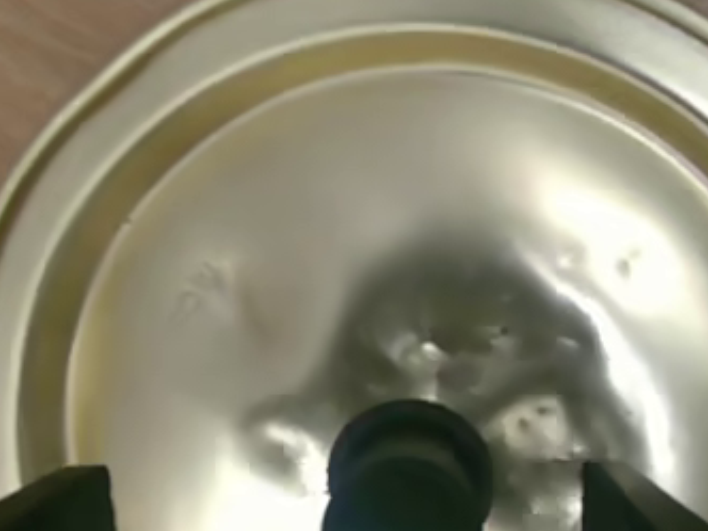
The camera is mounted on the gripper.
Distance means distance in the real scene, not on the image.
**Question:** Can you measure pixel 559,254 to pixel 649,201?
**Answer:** 0.6 in

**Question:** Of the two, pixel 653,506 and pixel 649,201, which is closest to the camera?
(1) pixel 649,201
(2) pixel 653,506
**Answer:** (2) pixel 653,506

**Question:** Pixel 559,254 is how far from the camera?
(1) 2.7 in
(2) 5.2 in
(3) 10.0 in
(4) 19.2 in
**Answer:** (2) 5.2 in

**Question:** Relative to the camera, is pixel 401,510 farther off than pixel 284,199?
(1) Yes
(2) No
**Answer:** (2) No

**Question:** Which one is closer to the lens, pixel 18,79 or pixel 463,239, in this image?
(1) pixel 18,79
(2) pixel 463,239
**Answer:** (2) pixel 463,239

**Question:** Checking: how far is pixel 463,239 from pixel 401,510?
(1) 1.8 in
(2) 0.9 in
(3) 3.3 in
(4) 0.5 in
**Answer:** (1) 1.8 in

